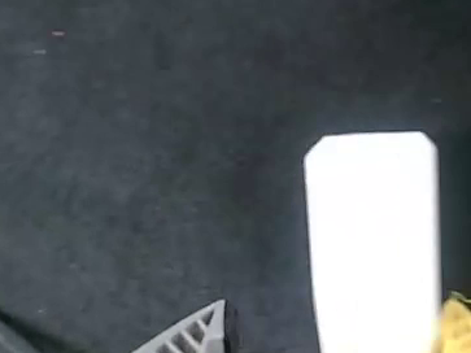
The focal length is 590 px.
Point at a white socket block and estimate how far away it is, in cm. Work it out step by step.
Pixel: (371, 181)
Edge pixels: (313, 283), (440, 279)
Span in the image = sqrt((440 - 313)**2 + (283 - 279)**2) = 127 px
Actual span ~ 2.3 cm
Distance from the camera = focal length * actual span / span in the image = 590 * 2.3 / 127 = 10.7 cm
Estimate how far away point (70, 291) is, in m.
0.156
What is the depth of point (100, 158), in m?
0.150
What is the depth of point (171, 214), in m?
0.147
